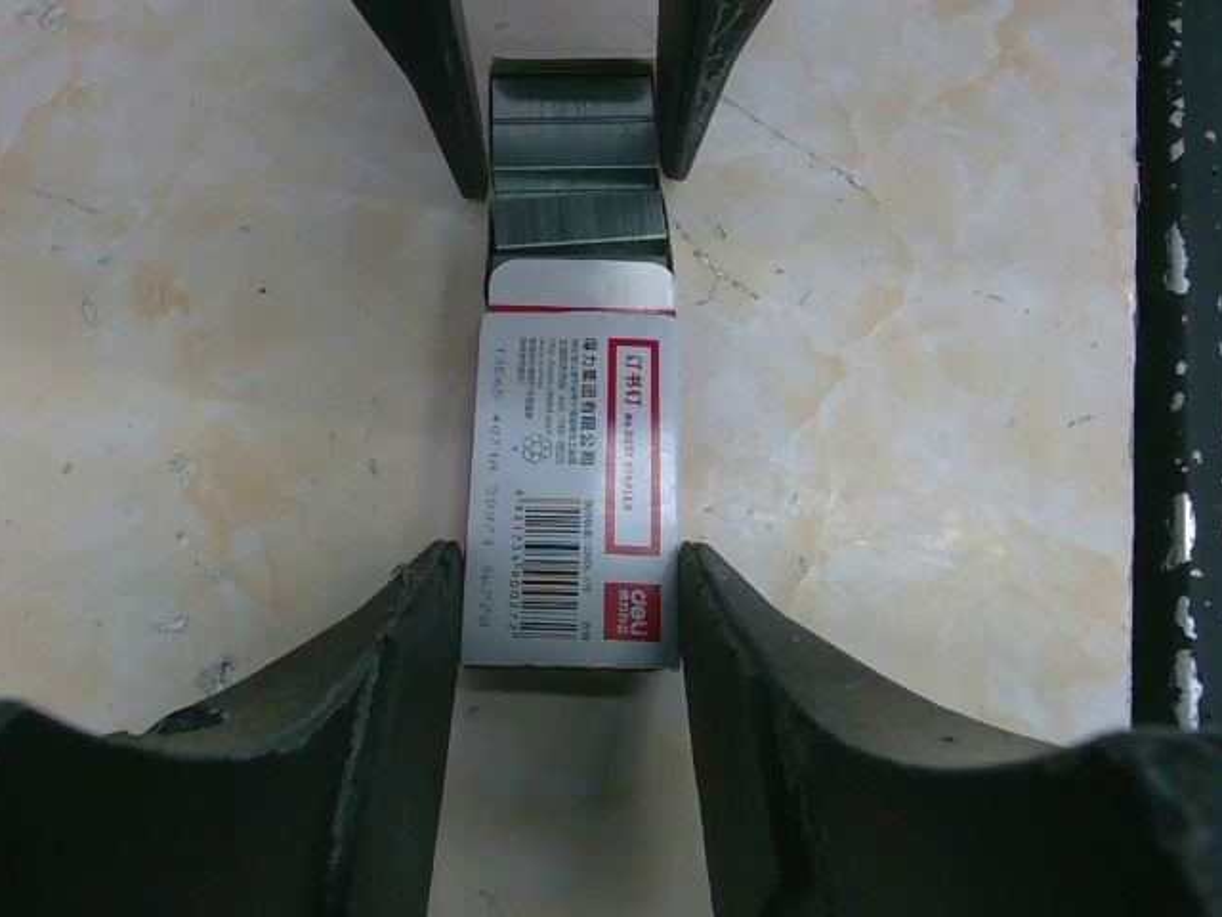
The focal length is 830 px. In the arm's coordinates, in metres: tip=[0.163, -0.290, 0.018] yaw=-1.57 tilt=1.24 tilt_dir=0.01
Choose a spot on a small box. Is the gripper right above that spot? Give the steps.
Small box: at (575, 440)
Where the gripper would land: (569, 565)
Gap right in the picture ≈ 0.001 m
Gap up in the picture ≈ 0.023 m
Picture right, in the arm's axes = (cos(yaw), sin(yaw)) = (cos(-1.57), sin(-1.57)) = (0.001, -1.000)
Picture up, in the arm's axes = (-sin(yaw), cos(yaw)) = (1.000, 0.001)
Move = gap right · picture right + gap up · picture up = 0.001 · (0.001, -1.000) + 0.023 · (1.000, 0.001) = (0.023, -0.001) m
Target = tip + move = (0.163, -0.290) + (0.023, -0.001) = (0.186, -0.291) m
Length of the move = √(0.023² + (-0.001)²) = 0.023 m
Lined up (within 0.02 m)? 0.023 ≥ 0.02, so no
